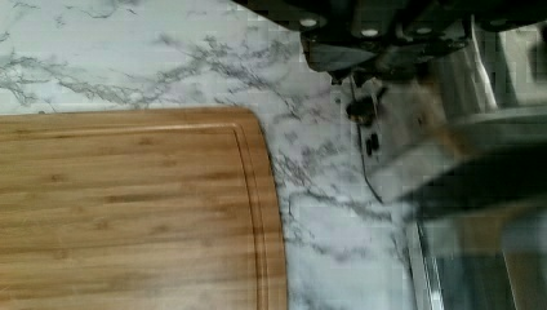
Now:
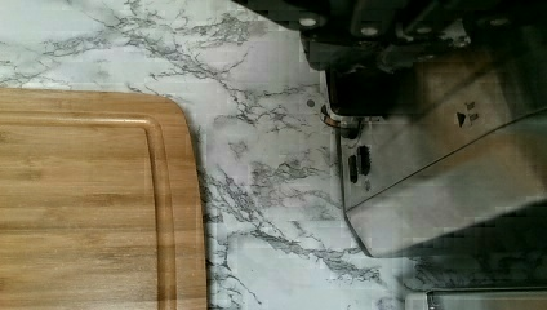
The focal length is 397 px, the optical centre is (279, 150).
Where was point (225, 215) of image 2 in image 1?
[286, 182]
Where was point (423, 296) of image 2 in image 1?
[414, 224]
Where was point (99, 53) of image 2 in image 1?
[194, 78]
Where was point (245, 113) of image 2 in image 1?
[293, 112]
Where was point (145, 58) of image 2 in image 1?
[223, 79]
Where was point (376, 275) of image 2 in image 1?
[388, 217]
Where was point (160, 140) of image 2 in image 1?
[243, 136]
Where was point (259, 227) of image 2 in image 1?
[309, 189]
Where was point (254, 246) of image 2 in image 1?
[307, 201]
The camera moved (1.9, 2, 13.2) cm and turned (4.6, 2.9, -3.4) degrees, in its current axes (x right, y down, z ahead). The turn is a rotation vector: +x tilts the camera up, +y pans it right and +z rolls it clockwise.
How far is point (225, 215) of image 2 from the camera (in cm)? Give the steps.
In image 1: (286, 182)
Lens distortion: small
Corrected for the turn = (286, 182) rotated by (-4.6, -2.9, 3.4) degrees = (263, 214)
Parallax in x = 263 - 225 = 38 px
Pixels from centre = 263 - 279 = -16 px
Depth = (focal length * move right - pixels from centre * move ahead) / parallax = (397 * 1.9 - (-16) * 13.2) / 38 = (754.3 - (-211.2)) / 38 = 965.5 / 38 = 25.4 cm
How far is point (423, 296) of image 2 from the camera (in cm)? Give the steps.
In image 1: (414, 224)
Lens distortion: small
Corrected for the turn = (414, 224) rotated by (-4.6, -2.9, 3.4) degrees = (389, 263)
Parallax in x = 389 - 423 = -34 px
Pixels from centre = 389 - 279 = 110 px
Depth = (focal length * move right - pixels from centre * move ahead) / parallax = (397 * 1.9 - 110 * 13.2) / (-34) = (754.3 - 1452) / (-34) = -697.7 / (-34) = 20.5 cm
